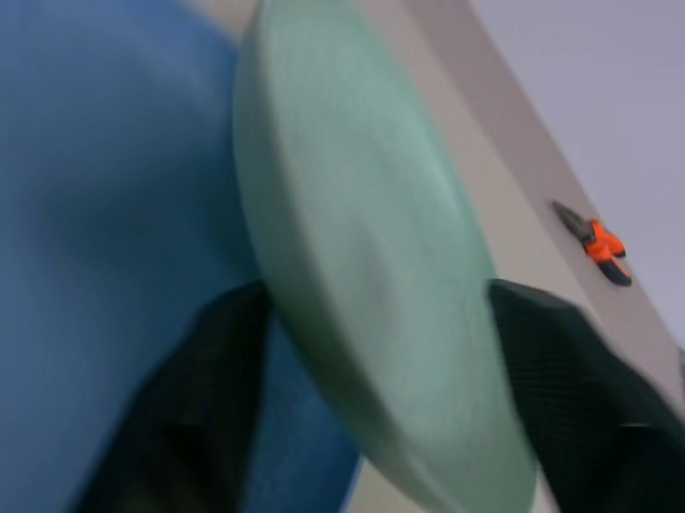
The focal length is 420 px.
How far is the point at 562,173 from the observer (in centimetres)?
48.1

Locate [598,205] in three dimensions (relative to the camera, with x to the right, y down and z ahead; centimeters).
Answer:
(32.2, -6.7, 52.5)

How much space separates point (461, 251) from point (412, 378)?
0.098 metres

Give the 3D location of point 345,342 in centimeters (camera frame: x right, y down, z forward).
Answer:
(0.1, 1.5, 7.7)

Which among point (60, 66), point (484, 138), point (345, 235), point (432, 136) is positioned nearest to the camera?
point (60, 66)

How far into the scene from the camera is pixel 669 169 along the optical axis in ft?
1.540

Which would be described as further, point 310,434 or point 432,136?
point 432,136

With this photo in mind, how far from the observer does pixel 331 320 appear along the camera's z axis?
0.079 m

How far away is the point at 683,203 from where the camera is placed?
1.569 feet

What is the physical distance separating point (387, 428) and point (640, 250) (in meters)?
0.578

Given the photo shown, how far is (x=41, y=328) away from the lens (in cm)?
9.0

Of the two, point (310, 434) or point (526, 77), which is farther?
point (526, 77)

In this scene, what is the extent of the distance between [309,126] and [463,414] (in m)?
0.124

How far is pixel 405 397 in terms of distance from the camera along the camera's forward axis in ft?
0.472

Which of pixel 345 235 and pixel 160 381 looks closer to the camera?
pixel 160 381

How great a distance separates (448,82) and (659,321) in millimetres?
449

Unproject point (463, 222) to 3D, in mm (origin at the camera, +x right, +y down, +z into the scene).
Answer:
(69, -20, 240)

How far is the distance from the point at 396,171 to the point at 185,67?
10.4 cm

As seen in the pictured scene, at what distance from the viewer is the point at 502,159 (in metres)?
0.364

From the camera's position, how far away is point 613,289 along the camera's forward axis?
1.516 ft

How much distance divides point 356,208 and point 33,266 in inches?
4.28

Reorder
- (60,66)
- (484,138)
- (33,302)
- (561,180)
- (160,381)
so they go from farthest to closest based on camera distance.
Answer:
(561,180) > (484,138) > (60,66) > (33,302) > (160,381)

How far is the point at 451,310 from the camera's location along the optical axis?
19.6 cm
